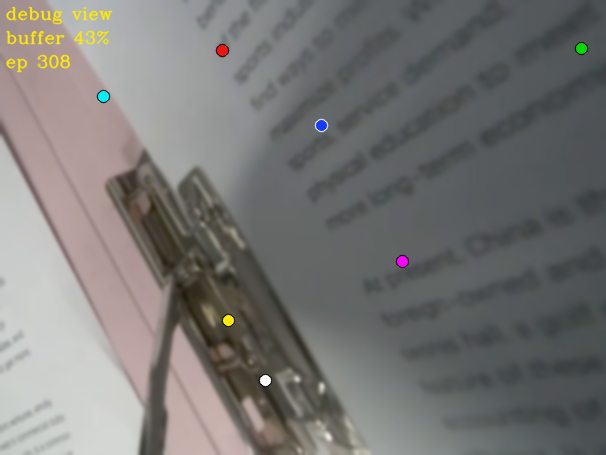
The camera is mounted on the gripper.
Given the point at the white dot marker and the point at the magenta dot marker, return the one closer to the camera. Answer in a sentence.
In the comparison between the point at the white dot marker and the point at the magenta dot marker, the closer to the camera is the point at the magenta dot marker.
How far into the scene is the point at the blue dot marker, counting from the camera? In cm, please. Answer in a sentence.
The point at the blue dot marker lies at roughly 9.2cm from the camera.
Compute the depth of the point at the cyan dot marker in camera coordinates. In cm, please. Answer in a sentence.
From the look of it, the point at the cyan dot marker is 12.4cm from the camera.
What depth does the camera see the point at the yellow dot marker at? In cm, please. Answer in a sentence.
Seen from the camera, the point at the yellow dot marker lies at a depth of 11.8cm.
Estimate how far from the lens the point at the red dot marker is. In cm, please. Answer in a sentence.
From the viewpoint of this photo, the point at the red dot marker is 9.7cm away.
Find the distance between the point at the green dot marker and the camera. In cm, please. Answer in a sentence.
From the look of it, the point at the green dot marker is 7.1cm from the camera.
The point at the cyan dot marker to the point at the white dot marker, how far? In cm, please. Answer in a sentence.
Measured in 3D, the distance from the point at the cyan dot marker to the point at the white dot marker is 8.5cm.
